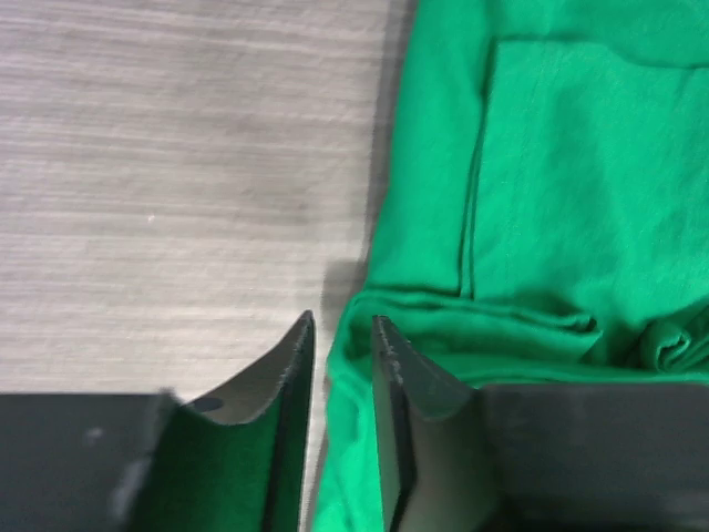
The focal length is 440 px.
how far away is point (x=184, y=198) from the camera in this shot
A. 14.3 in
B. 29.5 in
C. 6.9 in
C
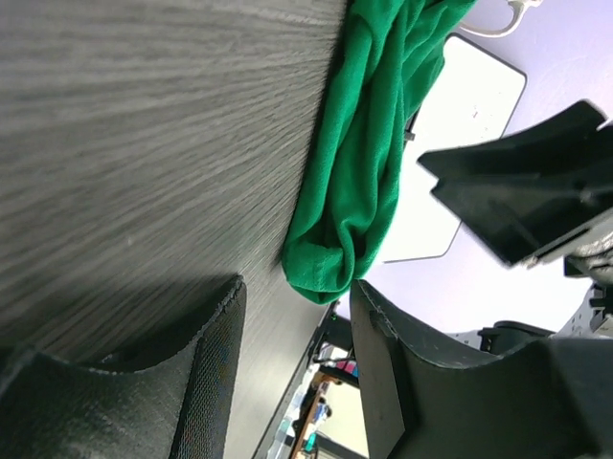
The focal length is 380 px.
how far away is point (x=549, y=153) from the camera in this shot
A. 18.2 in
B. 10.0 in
B
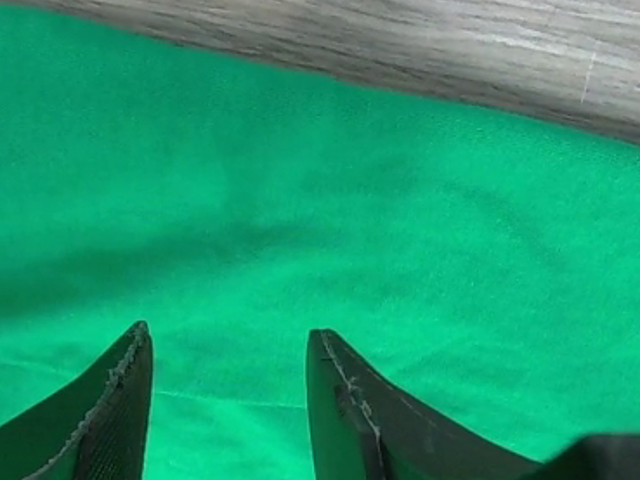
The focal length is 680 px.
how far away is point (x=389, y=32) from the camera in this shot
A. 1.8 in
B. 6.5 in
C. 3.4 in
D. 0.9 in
B
